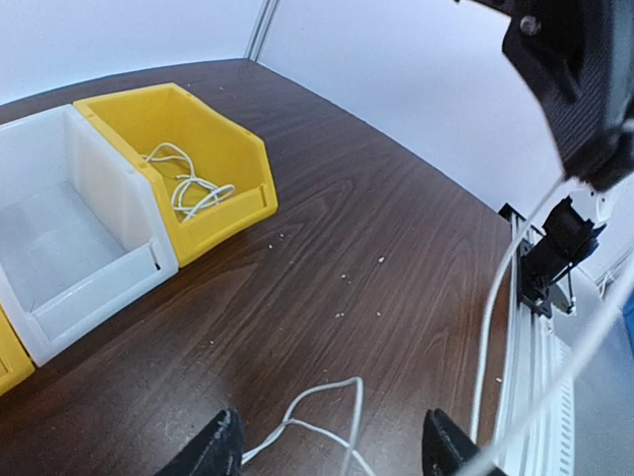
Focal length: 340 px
Operator: i need the depth for the spot at (581, 389)
[1] 33 cm
[2] 21 cm
Robot: 1
Operator: i need the depth for the spot at (228, 454)
[1] 5 cm
[2] 3 cm
[3] 7 cm
Robot: 3
Operator: i need the depth for the spot at (109, 349)
[1] 10 cm
[2] 19 cm
Robot: 2
